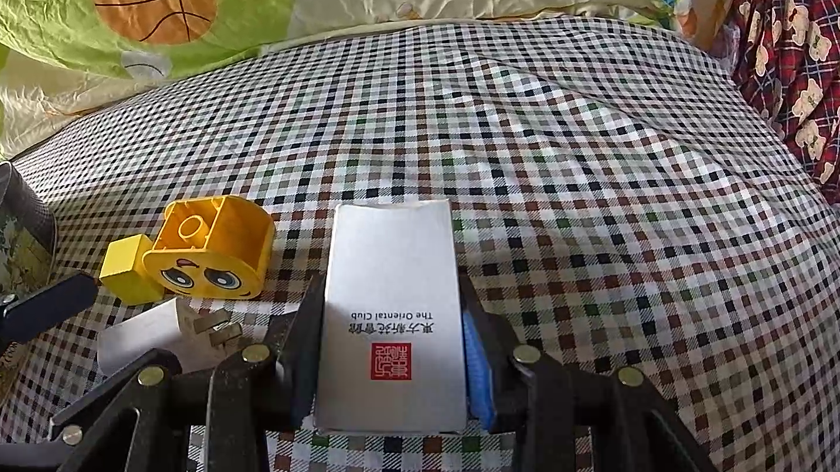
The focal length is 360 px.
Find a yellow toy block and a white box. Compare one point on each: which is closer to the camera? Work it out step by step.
Yellow toy block: at (125, 276), depth ≈ 14.2 cm
White box: at (391, 363), depth ≈ 8.9 cm
Compare the depths: 8.9 < 14.2
Answer: white box
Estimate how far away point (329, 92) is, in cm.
28.1
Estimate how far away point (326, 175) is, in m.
0.207
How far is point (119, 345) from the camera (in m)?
0.102
